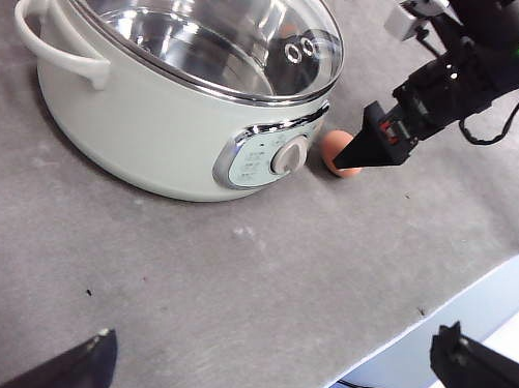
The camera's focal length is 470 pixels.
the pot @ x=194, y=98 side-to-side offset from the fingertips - Left: 2 in.
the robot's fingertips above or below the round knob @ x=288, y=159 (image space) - Below.
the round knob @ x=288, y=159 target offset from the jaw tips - Right: 0 in / up: 0 in / forward: 11 in.
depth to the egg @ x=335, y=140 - 21 in.
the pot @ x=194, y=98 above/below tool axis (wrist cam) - Up: 2 in.
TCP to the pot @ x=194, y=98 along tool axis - 9 in.
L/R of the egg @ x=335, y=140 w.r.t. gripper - Right.
